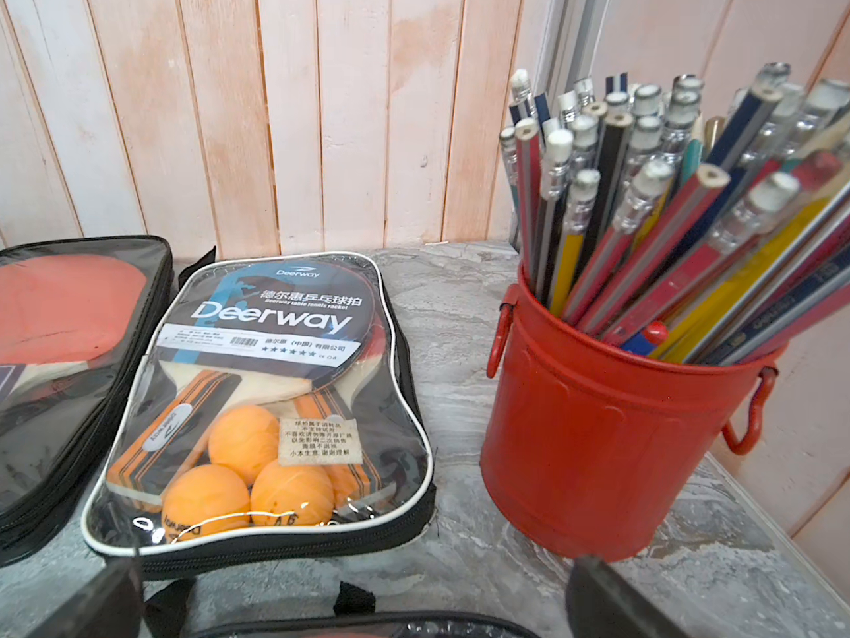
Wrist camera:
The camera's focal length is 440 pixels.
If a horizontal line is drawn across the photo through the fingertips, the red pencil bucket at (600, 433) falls above it.
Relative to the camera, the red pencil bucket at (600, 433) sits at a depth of 17.2cm.
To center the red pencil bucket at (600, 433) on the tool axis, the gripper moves 9.2cm right and 2.2cm down.
